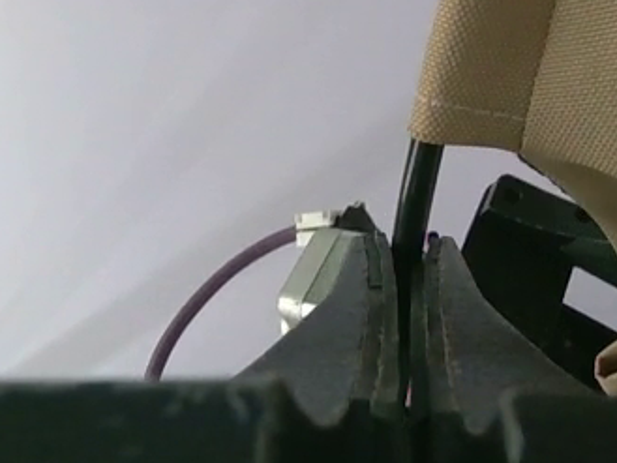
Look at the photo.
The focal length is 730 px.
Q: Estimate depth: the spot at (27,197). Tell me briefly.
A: The spot at (27,197) sits about 84.5 centimeters away.
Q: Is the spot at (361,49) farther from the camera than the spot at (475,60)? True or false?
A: True.
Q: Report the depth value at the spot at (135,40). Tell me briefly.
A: 81.4 centimeters from the camera.
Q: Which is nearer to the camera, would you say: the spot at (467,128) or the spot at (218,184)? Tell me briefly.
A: The spot at (467,128) is nearer.
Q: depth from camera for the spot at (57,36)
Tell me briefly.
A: It's 82.2 centimeters away.
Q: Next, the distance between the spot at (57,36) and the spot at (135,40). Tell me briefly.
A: I'd say 8.5 centimeters.
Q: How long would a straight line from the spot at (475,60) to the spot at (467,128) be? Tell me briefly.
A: Looks like 1.2 centimeters.
